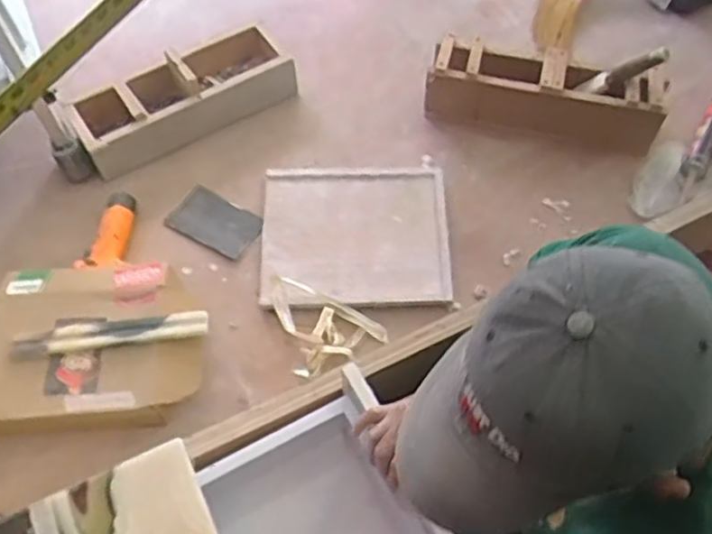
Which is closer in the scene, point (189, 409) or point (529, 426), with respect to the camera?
point (529, 426)

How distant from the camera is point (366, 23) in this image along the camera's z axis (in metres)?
1.562

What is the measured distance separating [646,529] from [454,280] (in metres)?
0.629

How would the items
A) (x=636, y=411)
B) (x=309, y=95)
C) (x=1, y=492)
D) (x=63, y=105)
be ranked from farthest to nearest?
1. (x=309, y=95)
2. (x=63, y=105)
3. (x=1, y=492)
4. (x=636, y=411)

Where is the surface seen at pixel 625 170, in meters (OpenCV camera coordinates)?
(0.504, -0.181, 1.289)

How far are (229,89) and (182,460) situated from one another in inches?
27.57

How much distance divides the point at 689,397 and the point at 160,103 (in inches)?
45.93

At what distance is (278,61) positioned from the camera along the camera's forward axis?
1.345 metres

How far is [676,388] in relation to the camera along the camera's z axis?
0.439m

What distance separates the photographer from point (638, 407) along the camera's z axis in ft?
1.445

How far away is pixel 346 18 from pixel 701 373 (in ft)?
4.309

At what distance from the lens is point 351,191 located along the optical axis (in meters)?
1.306

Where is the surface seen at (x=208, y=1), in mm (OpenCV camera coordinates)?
(-318, -577, 1544)

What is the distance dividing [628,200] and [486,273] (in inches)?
11.70

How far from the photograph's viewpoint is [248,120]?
4.454ft

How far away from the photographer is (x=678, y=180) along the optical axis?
1238 millimetres

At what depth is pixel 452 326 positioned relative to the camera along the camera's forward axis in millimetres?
1127

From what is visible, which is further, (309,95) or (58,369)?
(309,95)

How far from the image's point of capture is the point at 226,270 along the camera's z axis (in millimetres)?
1243

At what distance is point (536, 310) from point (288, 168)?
36.02 inches

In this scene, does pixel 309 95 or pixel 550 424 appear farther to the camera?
pixel 309 95

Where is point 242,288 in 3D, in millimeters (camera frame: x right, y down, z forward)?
(-195, 37, 1223)

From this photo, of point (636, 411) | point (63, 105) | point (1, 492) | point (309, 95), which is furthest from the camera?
point (309, 95)
